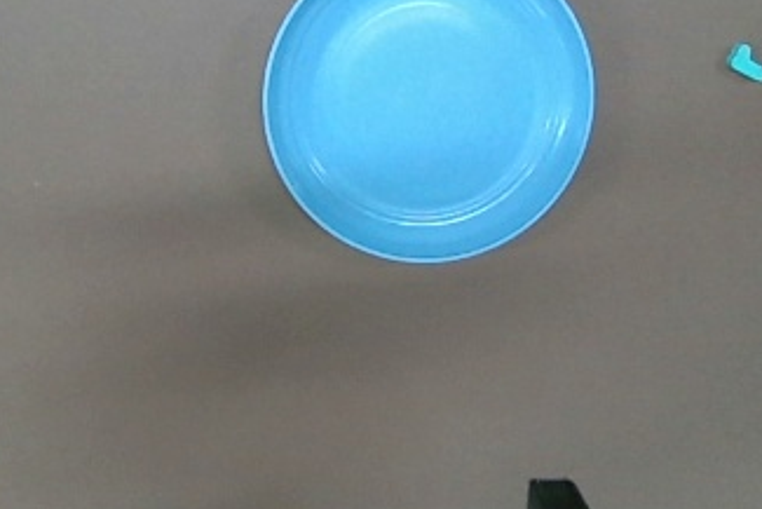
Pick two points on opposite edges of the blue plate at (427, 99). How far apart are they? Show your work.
Actual size ≈ 19.7 cm
Edge pixels: (263, 97), (594, 97)
Size in the image = 594 - 263 = 331 px
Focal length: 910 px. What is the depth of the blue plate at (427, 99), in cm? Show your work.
Depth = focal length · actual size / size in the image = 910 · 19.7 / 331 = 54.2 cm
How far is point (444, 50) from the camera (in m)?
0.552
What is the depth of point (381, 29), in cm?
54.9
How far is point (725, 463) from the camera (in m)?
0.613
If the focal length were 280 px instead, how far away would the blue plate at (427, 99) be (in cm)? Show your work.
Depth = focal length · actual size / size in the image = 280 · 19.7 / 331 = 16.7 cm
